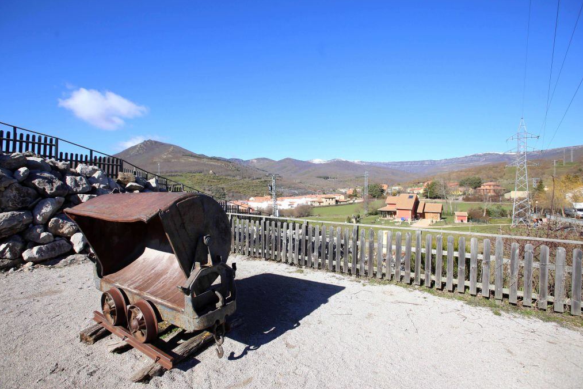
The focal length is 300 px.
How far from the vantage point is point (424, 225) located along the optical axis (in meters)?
25.7

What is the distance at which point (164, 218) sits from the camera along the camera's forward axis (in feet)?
10.1

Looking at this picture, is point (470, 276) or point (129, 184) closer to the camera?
point (470, 276)

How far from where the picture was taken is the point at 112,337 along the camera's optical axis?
13.0 feet

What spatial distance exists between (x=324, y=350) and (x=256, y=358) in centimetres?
86

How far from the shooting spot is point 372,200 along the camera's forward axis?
4153cm

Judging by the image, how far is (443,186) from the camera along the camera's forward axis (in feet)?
134

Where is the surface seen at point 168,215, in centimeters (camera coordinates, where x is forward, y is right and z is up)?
(315, -131, -23)

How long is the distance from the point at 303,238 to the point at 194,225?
14.7ft

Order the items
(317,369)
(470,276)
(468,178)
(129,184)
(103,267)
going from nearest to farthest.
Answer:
(317,369)
(103,267)
(470,276)
(129,184)
(468,178)

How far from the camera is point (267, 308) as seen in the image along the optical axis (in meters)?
5.08

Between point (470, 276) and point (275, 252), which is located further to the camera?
point (275, 252)

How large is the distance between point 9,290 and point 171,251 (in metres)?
3.94

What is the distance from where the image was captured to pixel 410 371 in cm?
335

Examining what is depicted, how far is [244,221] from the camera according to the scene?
29.2 ft

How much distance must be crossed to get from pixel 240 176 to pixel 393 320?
5881 cm

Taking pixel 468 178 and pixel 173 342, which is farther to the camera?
pixel 468 178

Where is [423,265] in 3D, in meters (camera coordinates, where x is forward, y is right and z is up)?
(6.46, 2.84, -1.54)

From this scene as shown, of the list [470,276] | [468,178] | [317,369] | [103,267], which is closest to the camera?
[317,369]

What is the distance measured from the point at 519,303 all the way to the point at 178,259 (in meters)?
5.54

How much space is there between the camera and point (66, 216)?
797cm

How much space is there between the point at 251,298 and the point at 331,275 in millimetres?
2246

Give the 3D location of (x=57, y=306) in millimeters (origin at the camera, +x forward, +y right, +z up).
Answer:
(5007, -3984, -1914)
